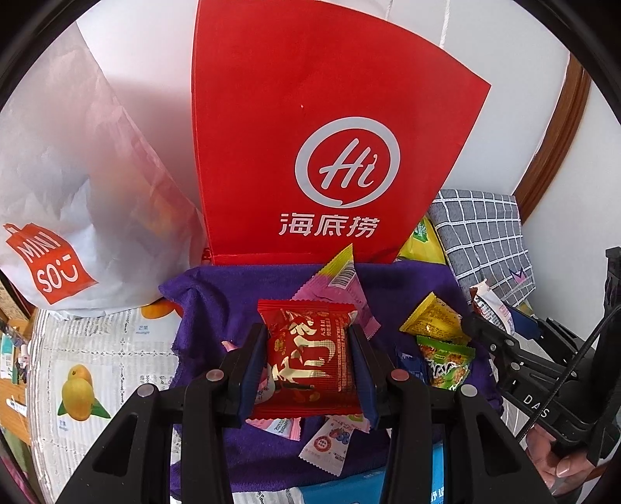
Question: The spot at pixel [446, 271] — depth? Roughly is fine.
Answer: About 12 inches.

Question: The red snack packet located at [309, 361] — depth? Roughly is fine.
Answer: About 4 inches.

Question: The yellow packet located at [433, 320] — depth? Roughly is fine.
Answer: About 9 inches.

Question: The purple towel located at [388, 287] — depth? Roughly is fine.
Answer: About 11 inches.

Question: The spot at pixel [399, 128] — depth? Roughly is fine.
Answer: About 6 inches.

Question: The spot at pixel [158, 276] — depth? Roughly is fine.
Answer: About 8 inches.

